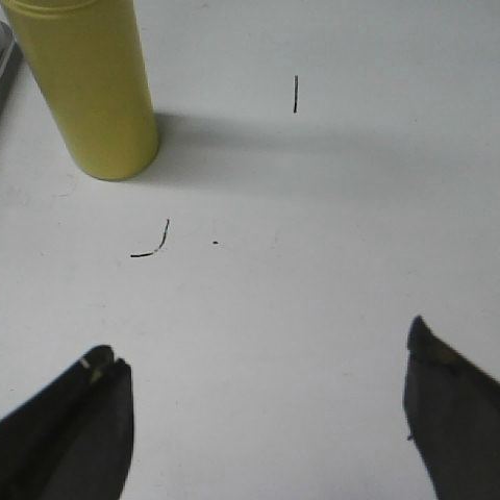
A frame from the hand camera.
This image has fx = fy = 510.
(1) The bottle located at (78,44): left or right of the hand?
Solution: Left.
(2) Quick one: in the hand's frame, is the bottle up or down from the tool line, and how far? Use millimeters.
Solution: Up: 71 mm.
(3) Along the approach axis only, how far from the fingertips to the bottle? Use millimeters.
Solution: About 172 mm.
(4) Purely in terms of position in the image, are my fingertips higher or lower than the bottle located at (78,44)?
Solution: Lower.
